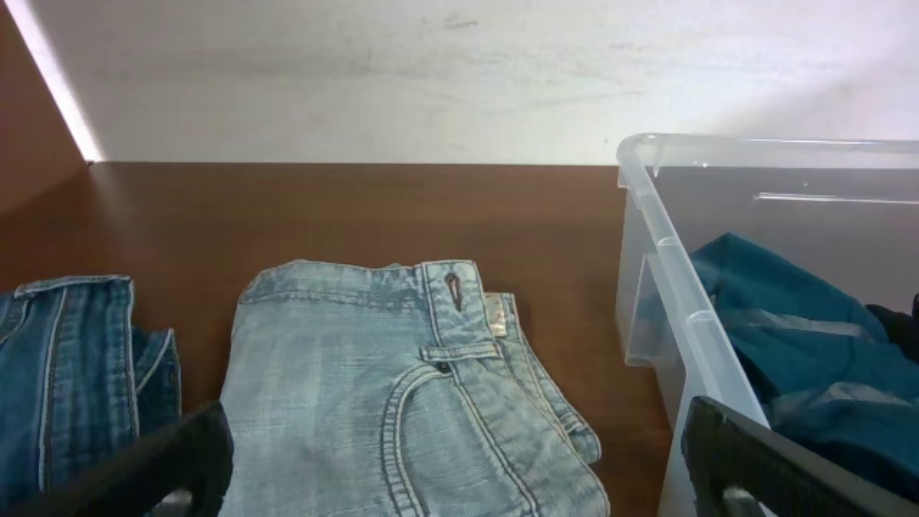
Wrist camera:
Suppose the dark garment at (898, 325) gets bumped leftward in the photo. Does that move it toward the centre?

Yes.

In which direction, left or right, would the dark garment at (898, 325) travel across the frame if it were brought toward the middle?

Left.

Is the part of the container at (819, 198) lost if only the left half of the frame is kept?

Yes.

